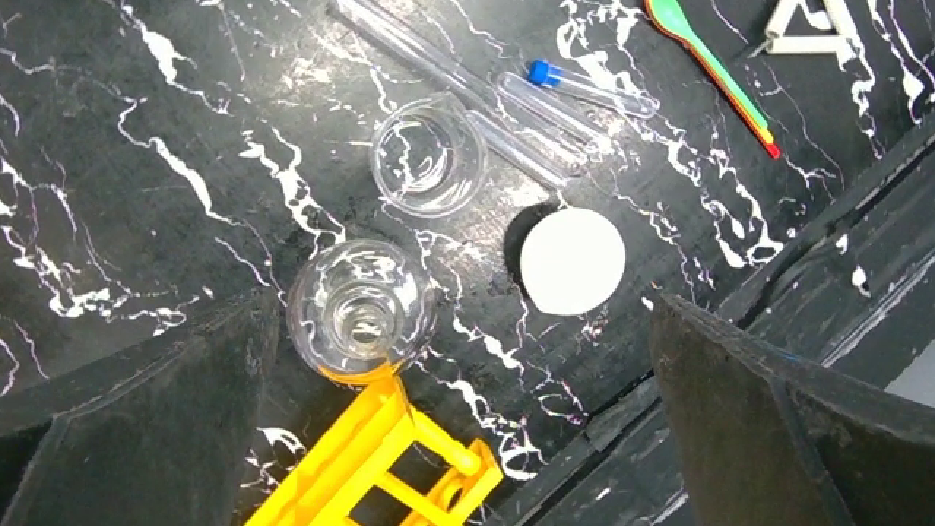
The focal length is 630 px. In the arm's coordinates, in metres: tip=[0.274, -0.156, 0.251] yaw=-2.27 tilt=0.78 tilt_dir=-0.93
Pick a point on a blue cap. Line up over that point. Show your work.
Blue cap: pixel (544, 75)
Where the gripper would land: (377, 209)
Offset right in the image: about 0.098 m
Offset up in the image: about 0.080 m
Image right, in the arm's axes = (cos(yaw), sin(yaw)) = (cos(-2.27), sin(-2.27)) = (-0.644, -0.765)
Image up, in the arm's axes = (-sin(yaw), cos(yaw)) = (0.765, -0.644)
Move = offset right * image right + offset up * image up = 0.098 * (-0.644, -0.765) + 0.080 * (0.765, -0.644) = (-0.002, -0.126) m
New position = tip + move = (0.274, -0.156) + (-0.002, -0.126) = (0.272, -0.282) m
Distance to move = sqrt((-0.002)^2 + (-0.126)^2) = 0.126 m
Lined up before moving (within 0.02 m)? 0.126 >= 0.02, so no
